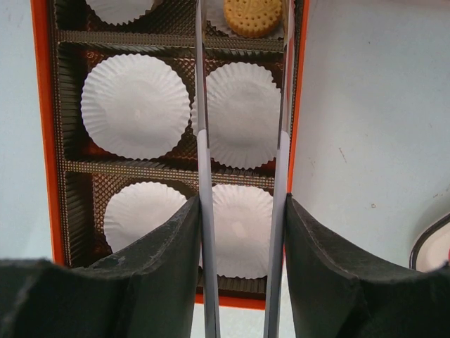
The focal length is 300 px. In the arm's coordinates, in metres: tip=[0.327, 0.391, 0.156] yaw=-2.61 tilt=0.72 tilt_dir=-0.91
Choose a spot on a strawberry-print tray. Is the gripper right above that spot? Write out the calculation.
Strawberry-print tray: at (446, 243)
Where the gripper would land: (259, 162)
Error right in the picture ≈ 0.175 m
Error up in the picture ≈ -0.074 m
Picture right, in the arm's axes = (cos(yaw), sin(yaw)) = (cos(-2.61), sin(-2.61)) = (-0.862, -0.507)
Picture up, in the arm's axes = (-sin(yaw), cos(yaw)) = (0.507, -0.862)
Move = error right * picture right + error up * picture up = 0.175 * (-0.862, -0.507) + (-0.074) * (0.507, -0.862) = (-0.188, -0.025) m
Target = tip + move = (0.327, 0.391) + (-0.188, -0.025) = (0.139, 0.366) m
Length of the move = sqrt((-0.188)^2 + (-0.025)^2) = 0.190 m
Lined up (within 0.02 m)? 0.190 >= 0.02, so no
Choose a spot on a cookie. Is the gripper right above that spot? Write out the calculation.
Cookie: at (253, 15)
Where the gripper would land: (259, 162)
Error right in the picture ≈ -0.005 m
Error up in the picture ≈ 0.119 m
Picture right, in the arm's axes = (cos(yaw), sin(yaw)) = (cos(-2.61), sin(-2.61)) = (-0.862, -0.507)
Picture up, in the arm's axes = (-sin(yaw), cos(yaw)) = (0.507, -0.862)
Move = error right * picture right + error up * picture up = -0.005 * (-0.862, -0.507) + 0.119 * (0.507, -0.862) = (0.065, -0.100) m
Target = tip + move = (0.327, 0.391) + (0.065, -0.100) = (0.392, 0.291) m
Length of the move = sqrt(0.065^2 + (-0.100)^2) = 0.119 m
Lined up (within 0.02 m)? 0.119 >= 0.02, so no
